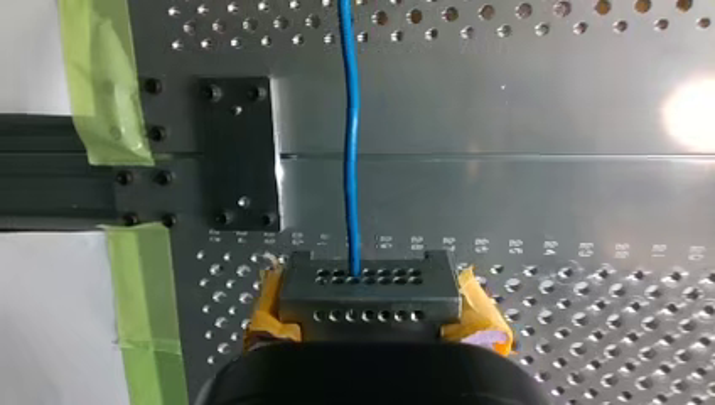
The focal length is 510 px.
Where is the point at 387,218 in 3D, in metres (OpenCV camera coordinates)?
(0.017, 0.001, 0.323)

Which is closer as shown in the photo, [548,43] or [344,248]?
[548,43]

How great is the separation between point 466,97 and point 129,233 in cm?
24.9

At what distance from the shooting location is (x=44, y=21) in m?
0.34

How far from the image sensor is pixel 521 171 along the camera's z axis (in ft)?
0.98

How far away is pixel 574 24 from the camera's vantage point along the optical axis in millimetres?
276

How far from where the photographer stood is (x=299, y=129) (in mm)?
320

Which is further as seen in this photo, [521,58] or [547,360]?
[547,360]

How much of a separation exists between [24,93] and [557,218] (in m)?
0.36

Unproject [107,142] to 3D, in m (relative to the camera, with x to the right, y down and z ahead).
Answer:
(-0.171, -0.050, 0.345)

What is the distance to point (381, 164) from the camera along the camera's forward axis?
0.32 m

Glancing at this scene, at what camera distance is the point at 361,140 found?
314 mm

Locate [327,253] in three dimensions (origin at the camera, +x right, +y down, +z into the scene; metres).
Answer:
(-0.021, 0.025, 0.337)

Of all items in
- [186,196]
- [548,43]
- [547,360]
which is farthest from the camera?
[186,196]

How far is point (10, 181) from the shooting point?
382 mm

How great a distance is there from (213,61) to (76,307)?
8.58 inches

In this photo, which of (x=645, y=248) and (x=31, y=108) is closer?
(x=645, y=248)

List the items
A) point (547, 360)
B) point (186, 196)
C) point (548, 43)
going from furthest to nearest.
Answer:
point (186, 196) → point (547, 360) → point (548, 43)

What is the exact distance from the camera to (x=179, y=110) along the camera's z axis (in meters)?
0.33

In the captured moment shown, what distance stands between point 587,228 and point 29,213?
1.298 feet

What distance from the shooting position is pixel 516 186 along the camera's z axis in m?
0.30

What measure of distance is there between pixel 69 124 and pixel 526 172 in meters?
0.31

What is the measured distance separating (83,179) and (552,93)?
32.1cm
